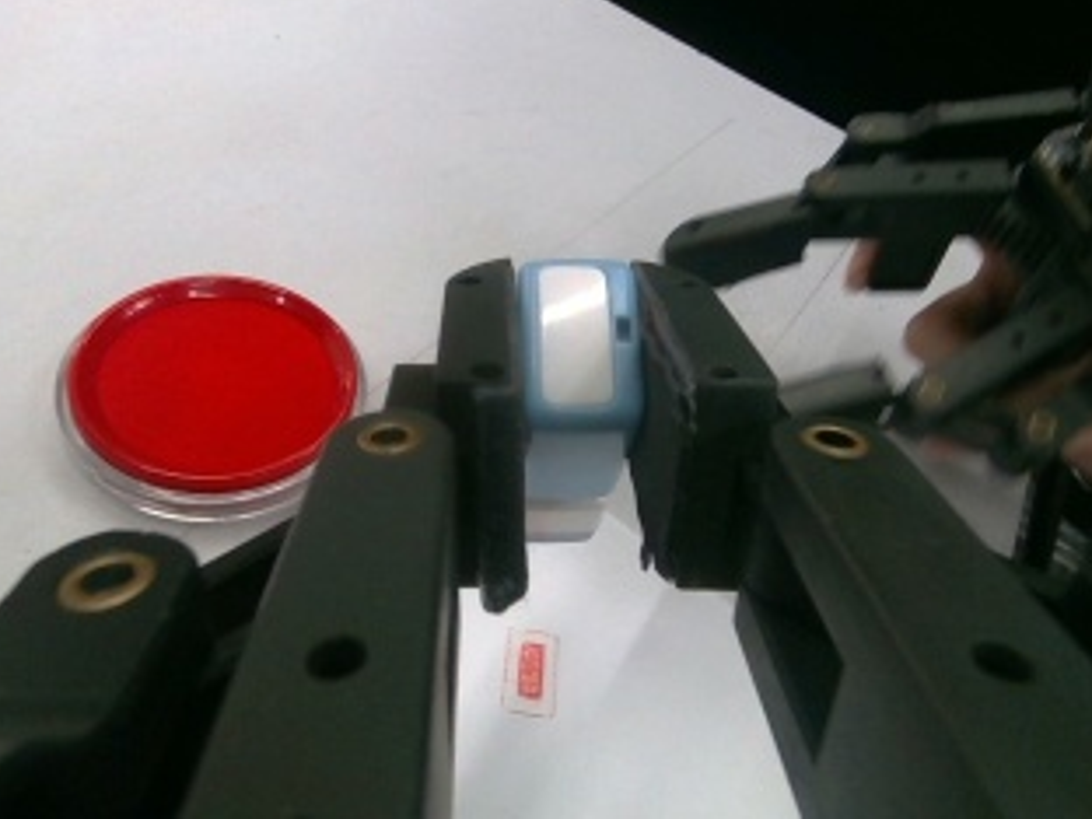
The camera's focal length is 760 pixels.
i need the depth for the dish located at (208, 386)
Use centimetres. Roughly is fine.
It's about 21 centimetres away.
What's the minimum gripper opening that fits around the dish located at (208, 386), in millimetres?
About 74 millimetres.
